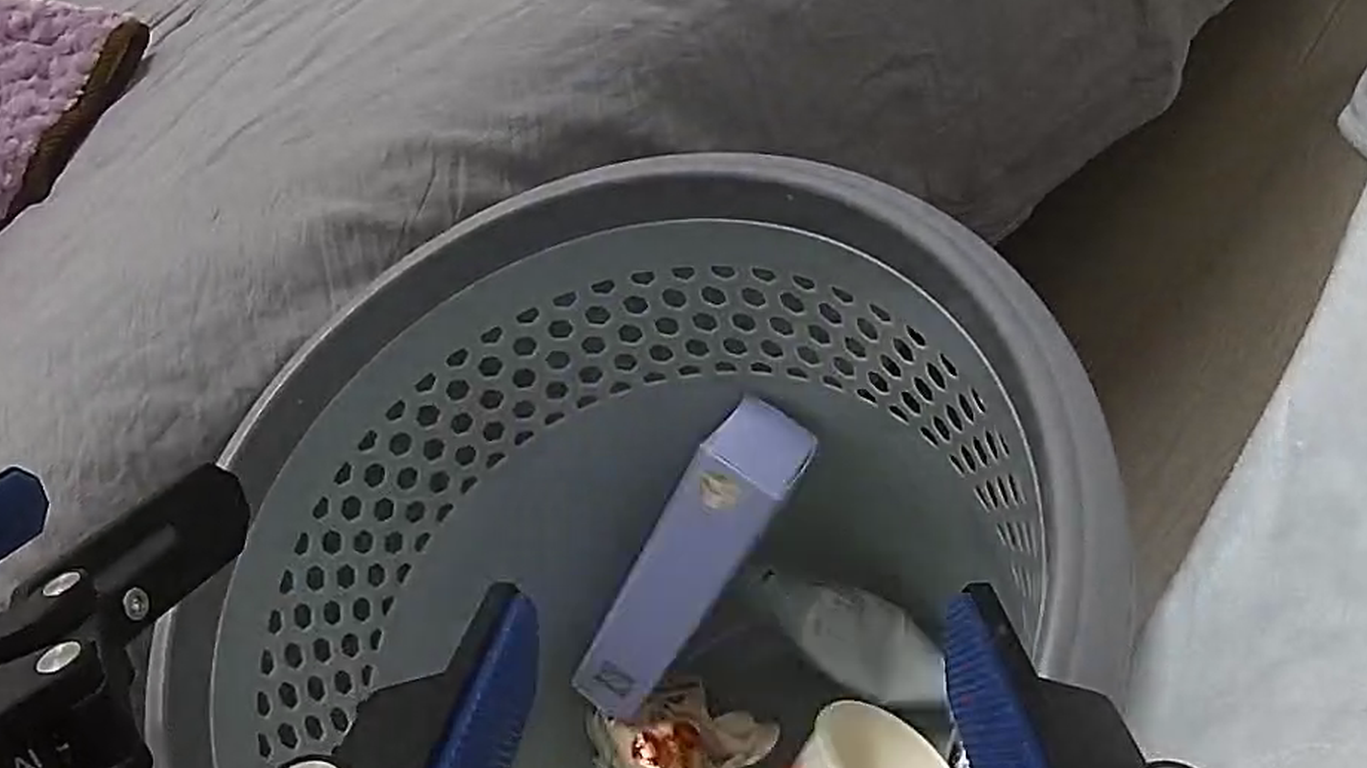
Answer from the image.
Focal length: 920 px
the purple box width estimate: 36 millimetres
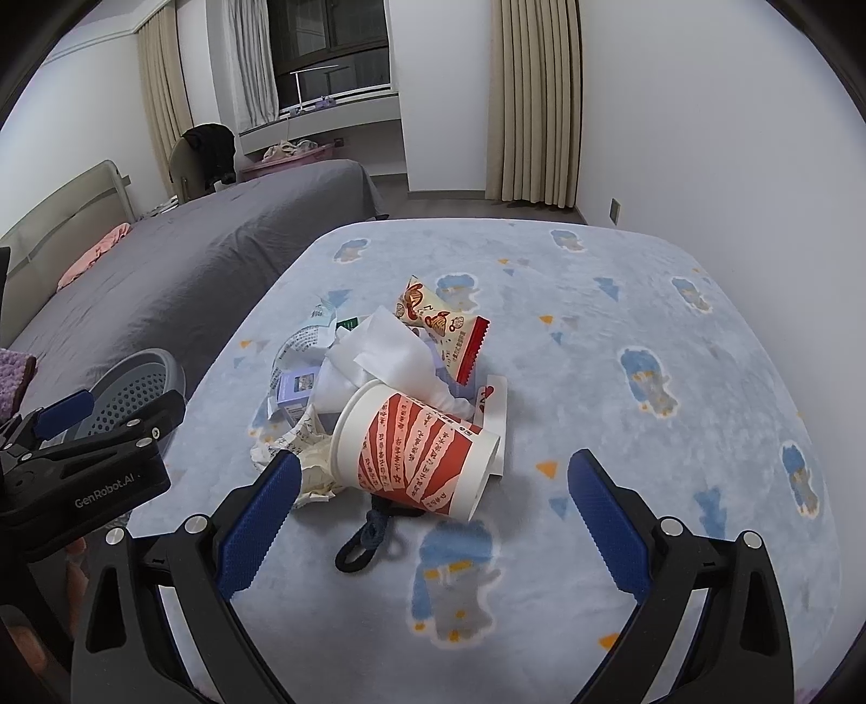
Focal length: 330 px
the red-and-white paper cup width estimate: 56 millimetres
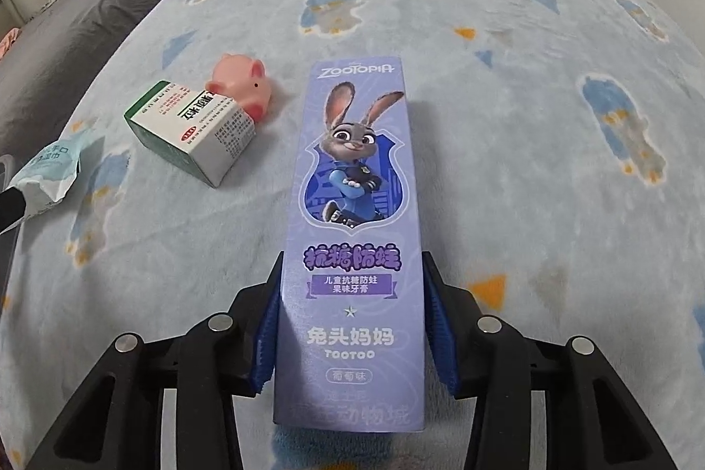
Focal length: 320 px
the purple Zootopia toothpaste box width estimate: 43 millimetres
